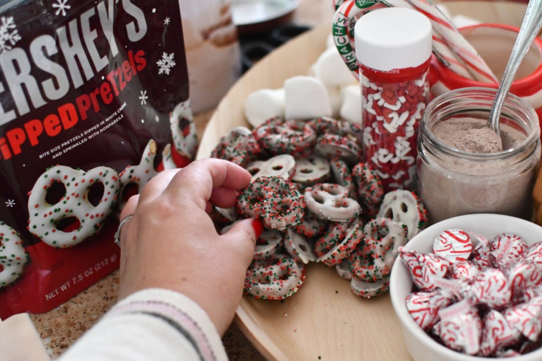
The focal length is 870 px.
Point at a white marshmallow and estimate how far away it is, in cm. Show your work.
Pixel: (306, 98)
Edges: (284, 88), (331, 110)
Size in pixels = √((331 - 284)² + (110 - 88)²) = 52 px
Real size ≈ 3.6 cm
Distance = focal length · real size / size in pixels = 870 · 3.6 / 52 = 60.2 cm
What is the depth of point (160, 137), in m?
0.560
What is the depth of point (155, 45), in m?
0.529
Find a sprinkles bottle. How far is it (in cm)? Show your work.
Pixel: (393, 90)
Edges: (391, 189), (393, 7)
Size in pixels = √((393 - 391)² + (189 - 7)²) = 182 px
Real size ≈ 10.7 cm
Distance = focal length · real size / size in pixels = 870 · 10.7 / 182 = 51.1 cm
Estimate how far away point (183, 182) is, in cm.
48.4
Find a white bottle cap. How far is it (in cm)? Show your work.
Pixel: (393, 39)
Edges: (355, 41), (431, 36)
Size in pixels = √((431 - 355)² + (41 - 36)²) = 76 px
Real size ≈ 4.3 cm
Distance = focal length · real size / size in pixels = 870 · 4.3 / 76 = 49.2 cm
